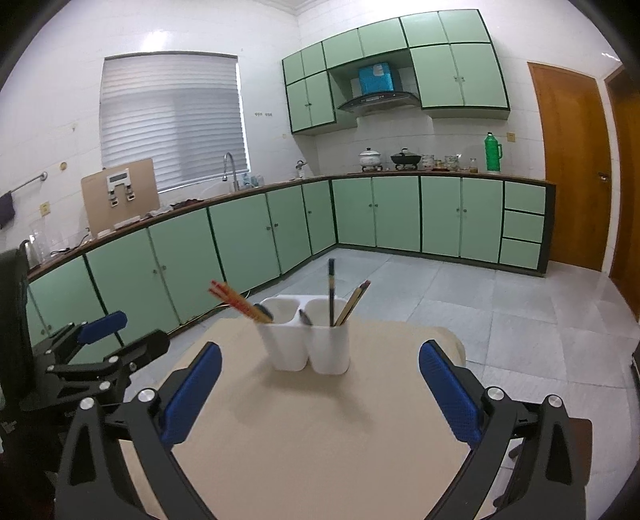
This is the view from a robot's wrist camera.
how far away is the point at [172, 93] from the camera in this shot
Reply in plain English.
Seen from the camera, the point at [172, 93] lies at a depth of 141 centimetres.
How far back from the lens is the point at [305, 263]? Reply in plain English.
From where the picture was taken, the point at [305, 263] is about 234 centimetres away.
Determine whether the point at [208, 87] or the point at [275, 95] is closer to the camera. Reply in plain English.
The nearer to the camera, of the point at [208, 87] and the point at [275, 95], is the point at [208, 87].
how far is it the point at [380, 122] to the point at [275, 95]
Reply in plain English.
The 3D distance between the point at [380, 122] and the point at [275, 95] comes to 124 centimetres.
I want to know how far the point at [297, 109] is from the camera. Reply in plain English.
In camera coordinates, the point at [297, 109] has a depth of 237 centimetres.
